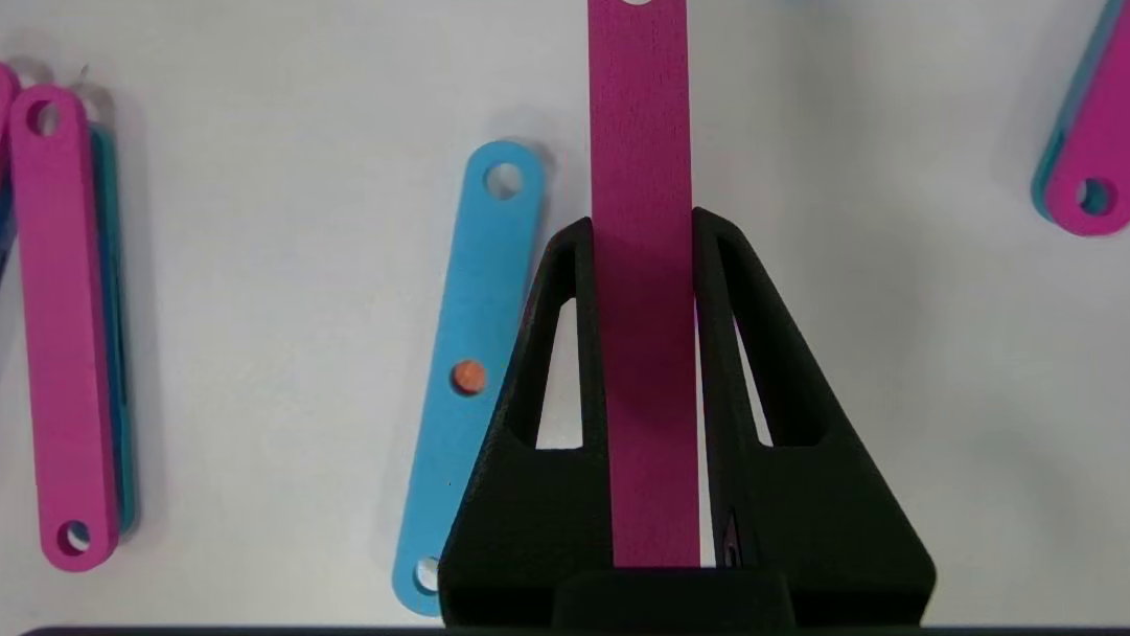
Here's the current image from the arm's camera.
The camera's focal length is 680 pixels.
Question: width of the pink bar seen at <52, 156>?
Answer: 2.1 cm

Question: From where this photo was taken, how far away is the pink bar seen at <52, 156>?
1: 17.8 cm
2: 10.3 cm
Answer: 1

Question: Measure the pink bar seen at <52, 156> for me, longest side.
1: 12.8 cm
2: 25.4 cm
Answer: 1

